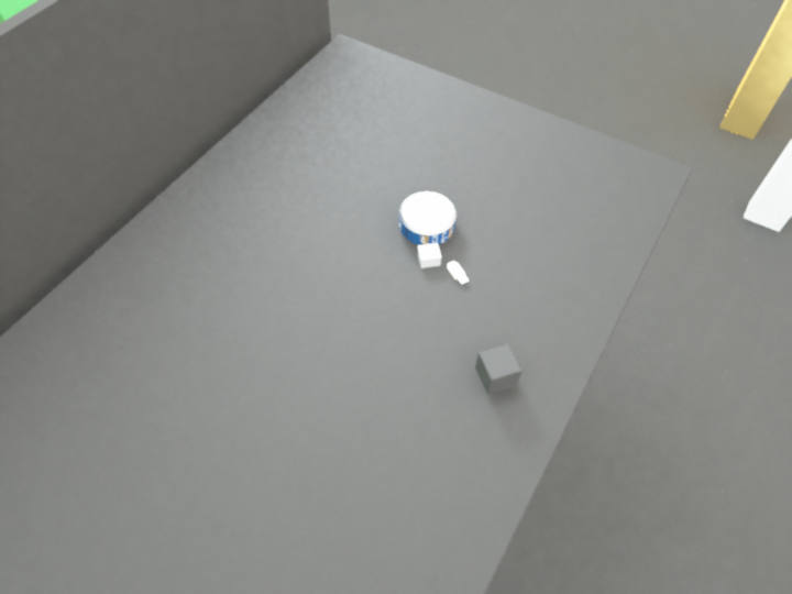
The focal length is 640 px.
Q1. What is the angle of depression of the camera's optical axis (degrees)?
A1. 56 deg

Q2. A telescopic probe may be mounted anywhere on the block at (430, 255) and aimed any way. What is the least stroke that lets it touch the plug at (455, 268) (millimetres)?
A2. 11 mm

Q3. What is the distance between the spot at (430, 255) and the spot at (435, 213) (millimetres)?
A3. 69 mm

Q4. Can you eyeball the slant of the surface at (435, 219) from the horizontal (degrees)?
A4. 0 deg

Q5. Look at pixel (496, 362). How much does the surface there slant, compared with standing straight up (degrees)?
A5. 90 deg

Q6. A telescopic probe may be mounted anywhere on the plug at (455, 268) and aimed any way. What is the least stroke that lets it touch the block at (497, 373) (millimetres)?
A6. 129 mm

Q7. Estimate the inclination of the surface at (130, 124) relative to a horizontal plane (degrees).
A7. 90 deg

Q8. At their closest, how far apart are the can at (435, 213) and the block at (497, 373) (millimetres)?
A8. 208 mm

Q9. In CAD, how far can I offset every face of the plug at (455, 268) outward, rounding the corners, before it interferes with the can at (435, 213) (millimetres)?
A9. 39 mm

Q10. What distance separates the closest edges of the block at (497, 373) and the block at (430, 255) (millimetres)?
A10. 174 mm

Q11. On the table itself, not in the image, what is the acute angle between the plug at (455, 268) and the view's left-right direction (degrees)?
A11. 62 deg

